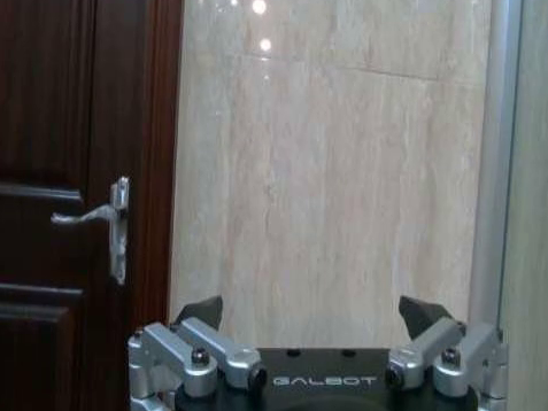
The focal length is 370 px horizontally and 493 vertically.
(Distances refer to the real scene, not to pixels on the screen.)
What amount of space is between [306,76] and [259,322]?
1.023 feet

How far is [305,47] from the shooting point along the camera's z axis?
1.946ft

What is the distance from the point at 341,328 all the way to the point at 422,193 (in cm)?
21.7

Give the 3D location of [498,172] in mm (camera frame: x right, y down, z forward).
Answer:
(364, -40, 577)

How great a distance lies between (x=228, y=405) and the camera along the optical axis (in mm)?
124

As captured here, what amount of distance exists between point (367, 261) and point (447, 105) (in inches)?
9.39

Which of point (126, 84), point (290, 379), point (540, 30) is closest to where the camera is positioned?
point (290, 379)

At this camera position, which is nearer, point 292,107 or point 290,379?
point 290,379

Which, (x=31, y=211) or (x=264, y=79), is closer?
(x=264, y=79)

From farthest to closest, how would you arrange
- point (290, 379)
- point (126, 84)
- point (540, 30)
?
point (126, 84), point (540, 30), point (290, 379)

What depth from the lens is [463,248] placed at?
0.616 meters

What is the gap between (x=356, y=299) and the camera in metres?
0.618

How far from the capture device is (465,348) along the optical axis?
13.8 centimetres

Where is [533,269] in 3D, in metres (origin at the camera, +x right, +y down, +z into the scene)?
(0.445, 0.082, 0.610)

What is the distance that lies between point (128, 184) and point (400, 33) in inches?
20.49

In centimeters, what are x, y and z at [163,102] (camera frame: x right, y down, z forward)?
(-16.9, -12.0, 57.9)

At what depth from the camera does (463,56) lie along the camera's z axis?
596 mm

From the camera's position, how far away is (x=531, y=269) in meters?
0.609

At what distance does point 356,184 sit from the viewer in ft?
1.991

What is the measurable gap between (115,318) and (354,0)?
1.987ft

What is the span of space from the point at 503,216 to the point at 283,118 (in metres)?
0.376

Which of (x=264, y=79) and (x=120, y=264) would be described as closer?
(x=264, y=79)

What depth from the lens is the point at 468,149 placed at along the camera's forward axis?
23.83 inches
